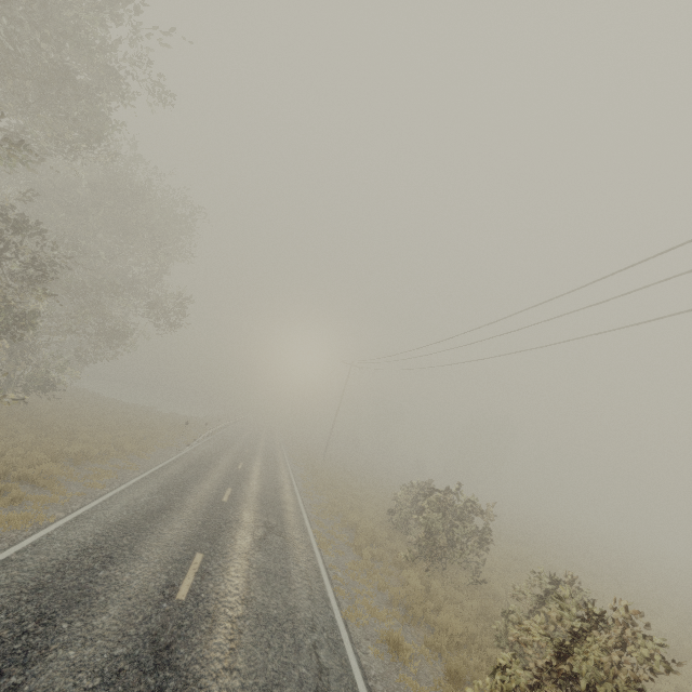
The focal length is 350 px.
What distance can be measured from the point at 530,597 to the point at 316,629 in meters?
5.78

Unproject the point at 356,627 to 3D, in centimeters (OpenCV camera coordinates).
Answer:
(25, 682, 838)

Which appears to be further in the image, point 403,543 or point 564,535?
point 564,535

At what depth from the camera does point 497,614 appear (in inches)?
432

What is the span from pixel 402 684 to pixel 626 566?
30900 mm

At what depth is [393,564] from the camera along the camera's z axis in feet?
43.9

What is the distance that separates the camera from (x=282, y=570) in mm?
9734

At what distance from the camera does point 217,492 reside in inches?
595

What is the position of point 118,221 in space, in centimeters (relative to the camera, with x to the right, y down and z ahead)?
(-1402, -769, 2131)

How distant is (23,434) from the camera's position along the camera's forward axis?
15930 mm

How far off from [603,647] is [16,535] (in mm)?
11725

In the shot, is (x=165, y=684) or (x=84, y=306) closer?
(x=165, y=684)

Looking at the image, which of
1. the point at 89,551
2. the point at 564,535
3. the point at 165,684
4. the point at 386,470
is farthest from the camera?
the point at 386,470

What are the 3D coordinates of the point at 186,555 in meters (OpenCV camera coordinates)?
(-4.10, 5.38, 8.90)

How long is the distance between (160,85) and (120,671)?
19.1 metres

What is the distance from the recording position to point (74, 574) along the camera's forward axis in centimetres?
693

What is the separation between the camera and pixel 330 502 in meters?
19.7

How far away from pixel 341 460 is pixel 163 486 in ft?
110

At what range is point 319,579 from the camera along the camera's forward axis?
1001cm

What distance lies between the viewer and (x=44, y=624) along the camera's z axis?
5496 millimetres

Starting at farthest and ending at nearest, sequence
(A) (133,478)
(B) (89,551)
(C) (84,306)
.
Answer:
(C) (84,306) > (A) (133,478) > (B) (89,551)
